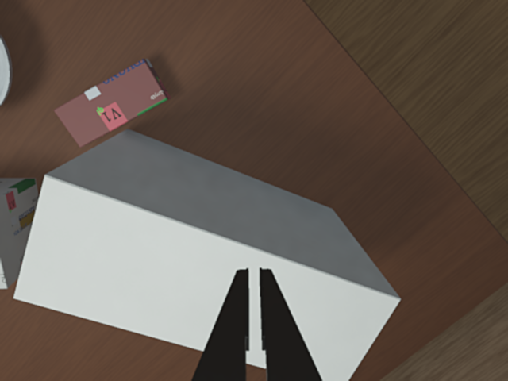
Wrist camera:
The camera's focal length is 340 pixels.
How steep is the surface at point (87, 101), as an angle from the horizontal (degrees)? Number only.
0
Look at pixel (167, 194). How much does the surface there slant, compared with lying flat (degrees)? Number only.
90
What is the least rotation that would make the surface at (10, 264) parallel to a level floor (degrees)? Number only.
90
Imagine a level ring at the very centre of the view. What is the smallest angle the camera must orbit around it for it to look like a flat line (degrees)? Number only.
71
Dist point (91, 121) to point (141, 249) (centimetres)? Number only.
16.9
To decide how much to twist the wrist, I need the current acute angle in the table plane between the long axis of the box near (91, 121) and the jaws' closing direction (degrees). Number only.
26
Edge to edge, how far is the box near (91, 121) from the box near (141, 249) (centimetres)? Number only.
0.5
